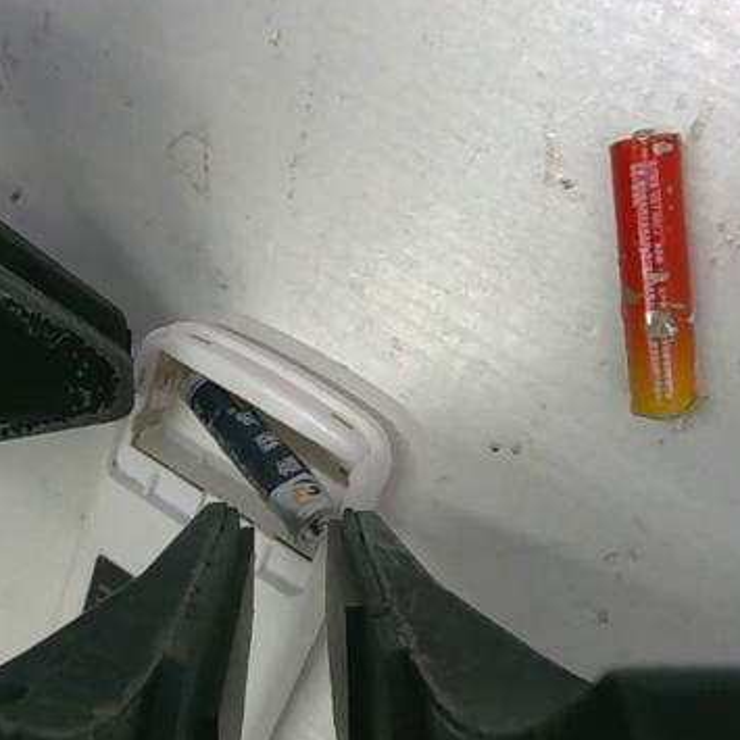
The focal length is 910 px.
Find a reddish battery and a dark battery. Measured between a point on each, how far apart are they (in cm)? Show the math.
Reddish battery: at (647, 157), depth ≈ 13.2 cm
Dark battery: at (272, 465), depth ≈ 16.3 cm
Offset across the image ≈ 7.3 cm
Depth offset = 16.3 - 13.2 = 3.1 cm
Distance = √(offset across the image² + depth offset²) = √(7.3² + 3.1²) = 7.9 cm
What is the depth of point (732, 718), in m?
0.033
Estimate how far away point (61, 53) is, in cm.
19.1
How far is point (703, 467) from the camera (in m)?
0.146
